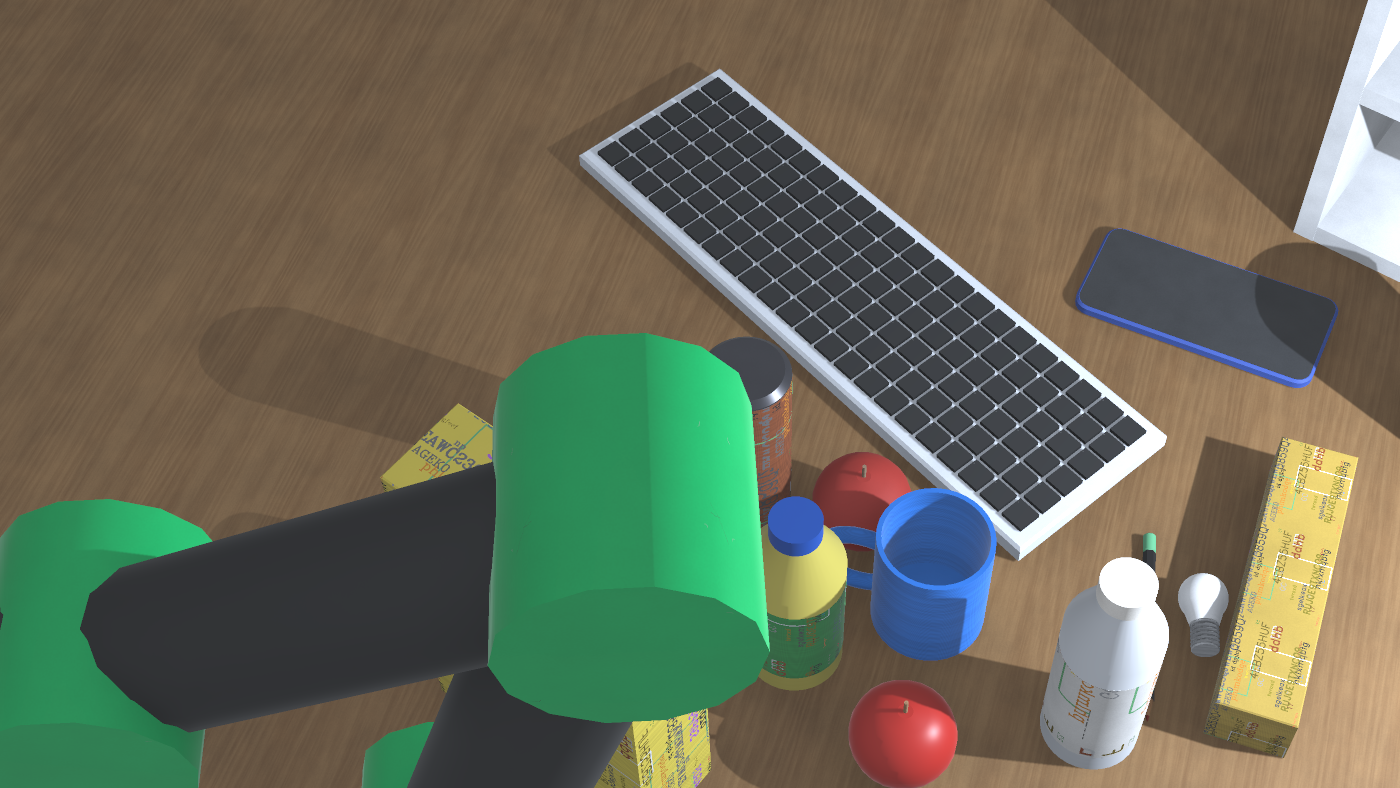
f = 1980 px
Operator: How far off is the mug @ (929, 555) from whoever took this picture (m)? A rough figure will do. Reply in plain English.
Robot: Roughly 1.2 m from the viewpoint.
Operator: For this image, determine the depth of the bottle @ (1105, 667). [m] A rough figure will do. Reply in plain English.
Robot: Depth: 1.0 m.
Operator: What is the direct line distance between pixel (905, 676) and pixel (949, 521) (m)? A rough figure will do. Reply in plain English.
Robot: 0.1 m or so.
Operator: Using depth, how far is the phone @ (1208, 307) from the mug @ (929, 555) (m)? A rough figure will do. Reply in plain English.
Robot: roughly 0.3 m
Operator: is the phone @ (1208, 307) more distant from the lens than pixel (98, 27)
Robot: no
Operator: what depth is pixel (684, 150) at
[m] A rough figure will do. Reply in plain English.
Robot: 1.4 m from the camera.
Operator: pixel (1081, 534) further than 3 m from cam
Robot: no
